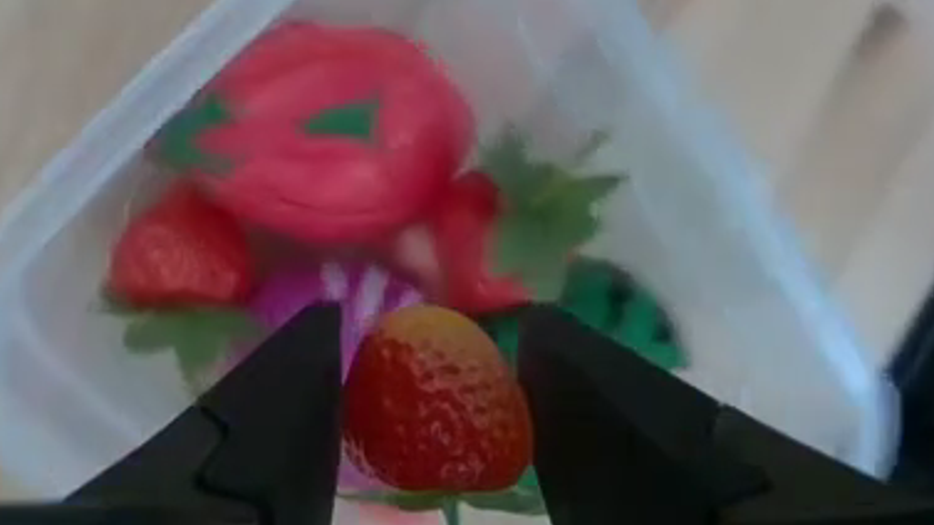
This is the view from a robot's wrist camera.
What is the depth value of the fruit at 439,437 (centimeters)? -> approximately 11 centimeters
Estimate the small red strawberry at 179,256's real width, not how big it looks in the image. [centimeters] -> approximately 3 centimeters
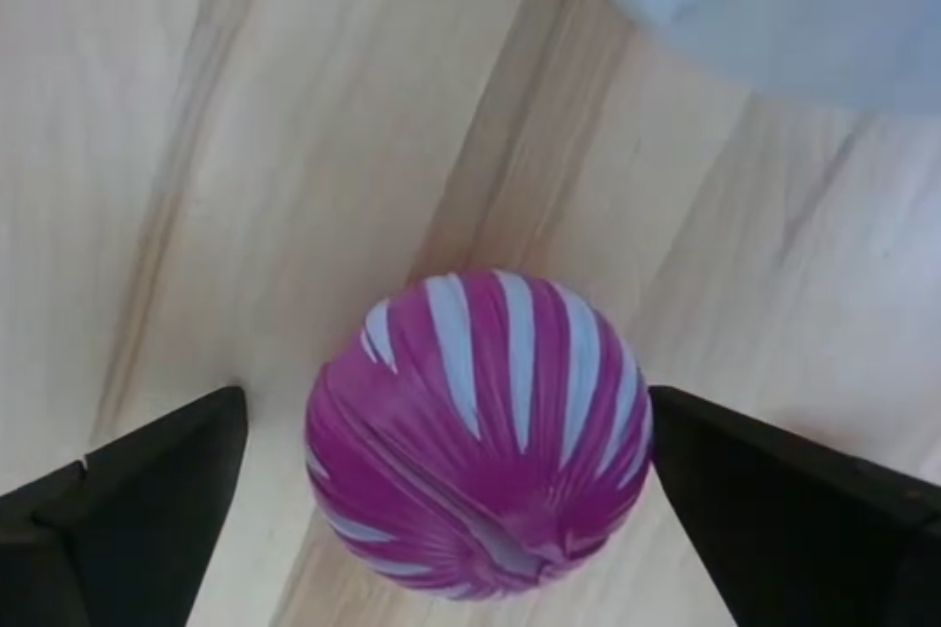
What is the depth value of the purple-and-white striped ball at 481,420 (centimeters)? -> approximately 8 centimeters
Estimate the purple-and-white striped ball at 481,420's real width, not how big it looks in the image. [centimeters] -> approximately 5 centimeters
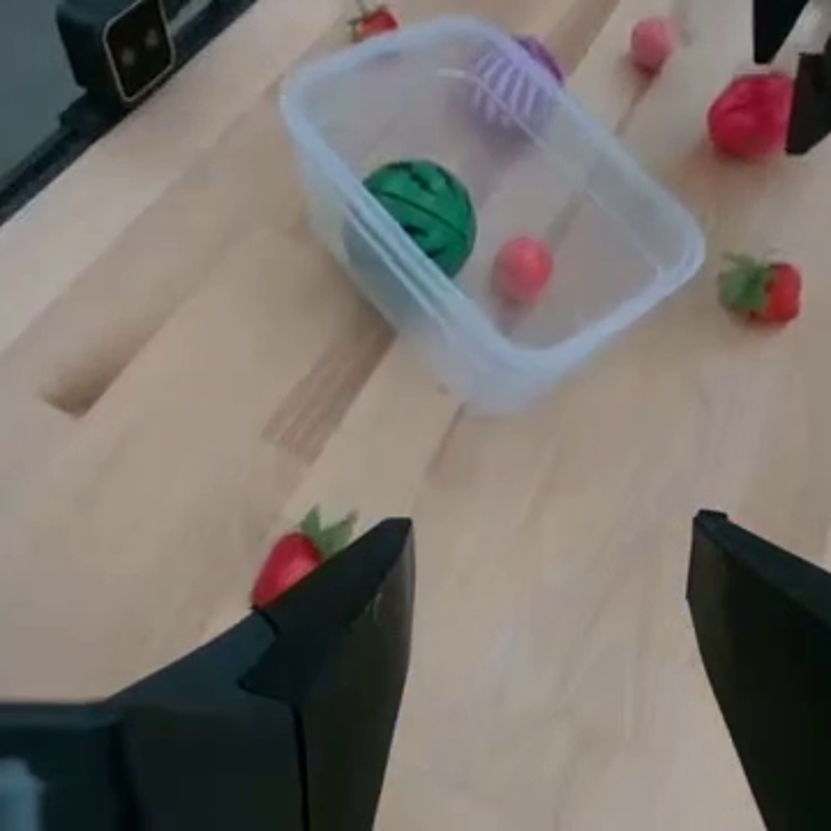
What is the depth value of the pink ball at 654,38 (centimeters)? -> approximately 47 centimeters
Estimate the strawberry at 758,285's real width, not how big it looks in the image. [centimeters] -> approximately 4 centimeters
